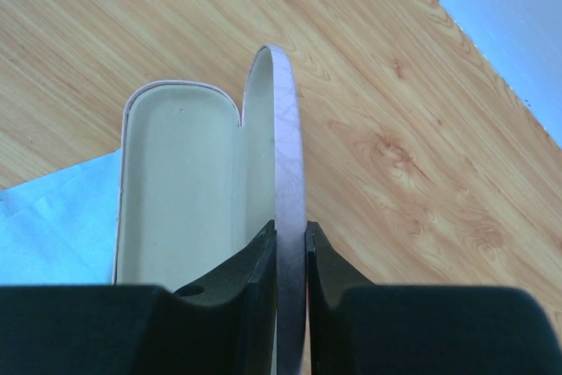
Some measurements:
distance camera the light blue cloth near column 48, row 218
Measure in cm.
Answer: Roughly 16.8 centimetres
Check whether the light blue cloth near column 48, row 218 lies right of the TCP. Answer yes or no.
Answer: No
